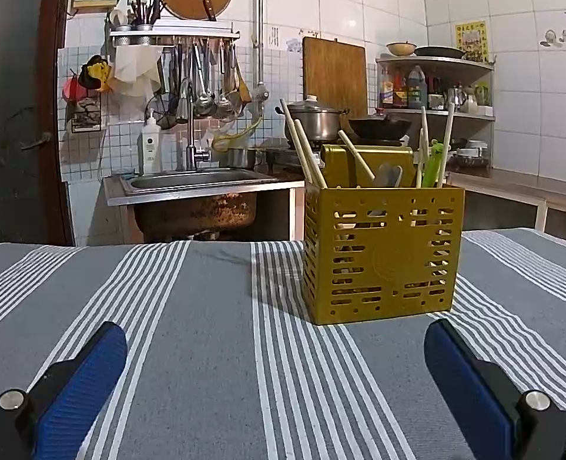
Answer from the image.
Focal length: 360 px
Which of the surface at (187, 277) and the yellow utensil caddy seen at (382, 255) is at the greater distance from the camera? surface at (187, 277)
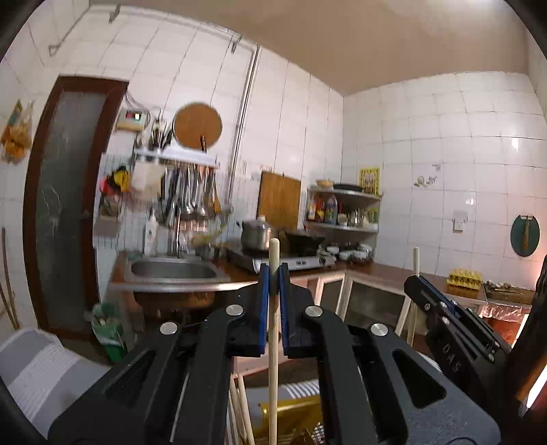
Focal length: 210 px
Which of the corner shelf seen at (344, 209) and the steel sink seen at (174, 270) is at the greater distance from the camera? corner shelf
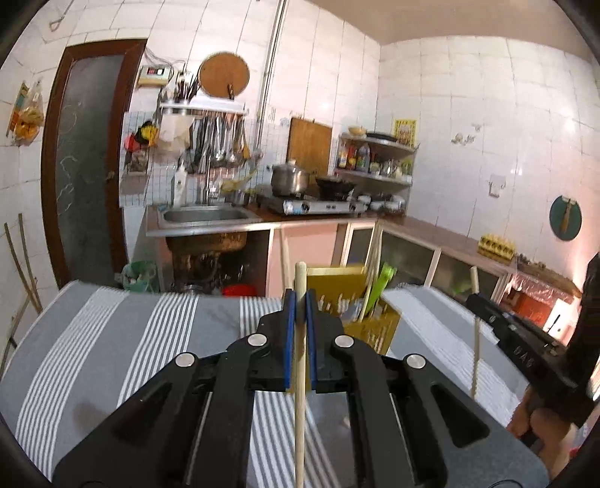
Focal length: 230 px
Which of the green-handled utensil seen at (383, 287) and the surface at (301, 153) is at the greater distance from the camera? surface at (301, 153)
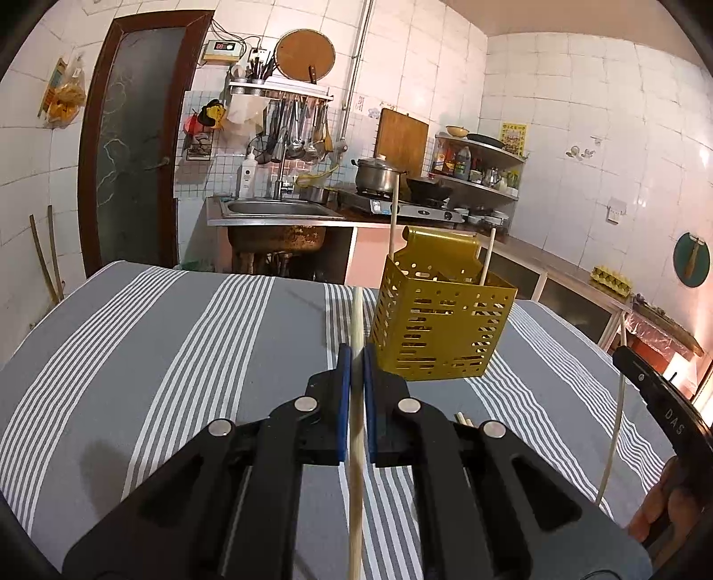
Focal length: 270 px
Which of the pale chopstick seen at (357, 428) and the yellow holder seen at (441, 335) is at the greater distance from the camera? yellow holder
